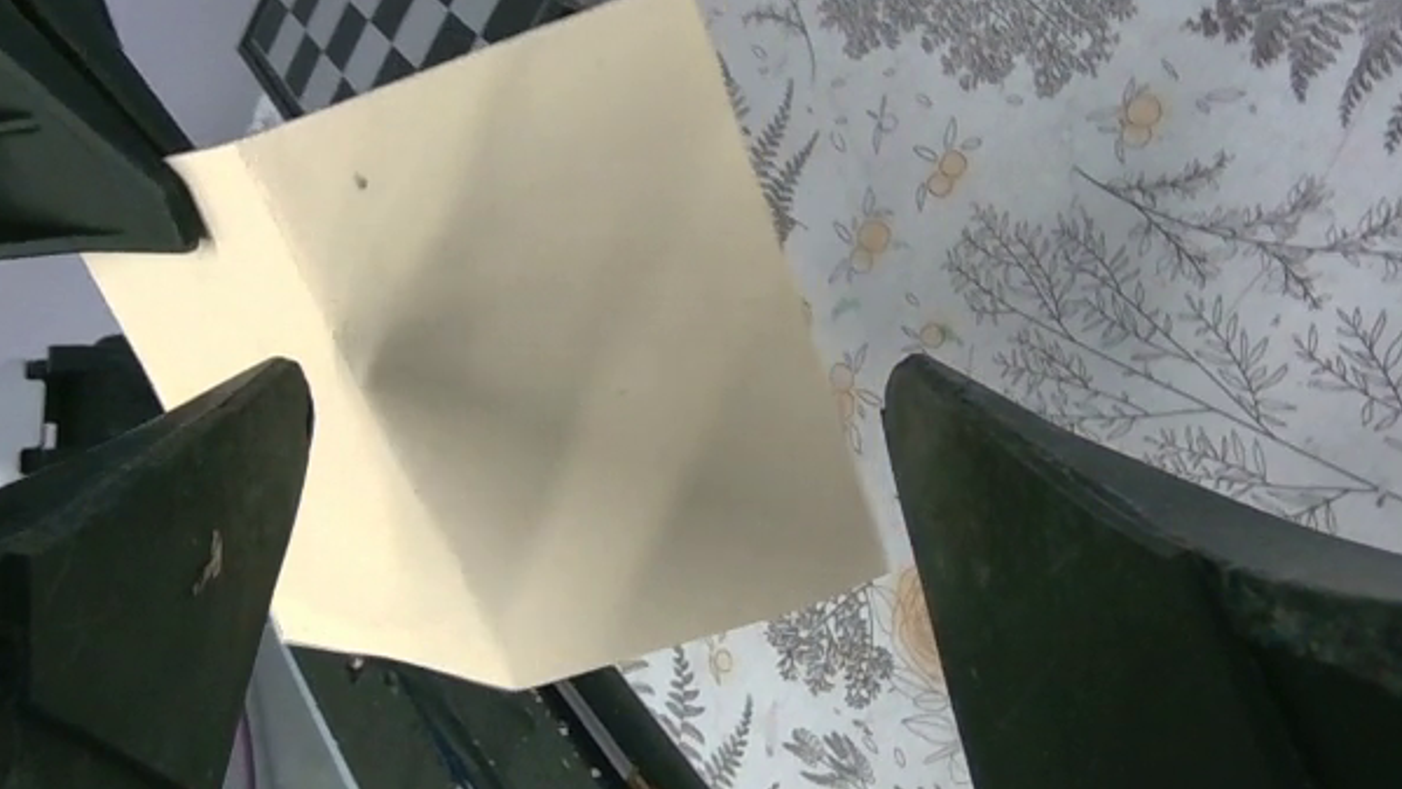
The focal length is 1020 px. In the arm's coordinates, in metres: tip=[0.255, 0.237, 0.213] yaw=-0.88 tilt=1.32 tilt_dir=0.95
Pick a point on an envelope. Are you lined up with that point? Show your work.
Envelope: at (492, 242)
Going straight down, the gripper lands at: (648, 383)
Offset right in the picture ≈ -0.008 m
Offset up in the picture ≈ 0.018 m
Picture right, in the arm's axes = (cos(yaw), sin(yaw)) = (cos(-0.88), sin(-0.88)) = (0.637, -0.771)
Picture up, in the arm's axes = (-sin(yaw), cos(yaw)) = (0.771, 0.637)
Move = offset right · picture right + offset up · picture up = -0.008 · (0.637, -0.771) + 0.018 · (0.771, 0.637) = (0.009, 0.018) m
New position = tip + move = (0.255, 0.237) + (0.009, 0.018) = (0.264, 0.255) m
Length of the move = √(0.009² + 0.018²) = 0.02012 m
Lined up (within 0.02 m)? 0.02012 ≥ 0.02, so no
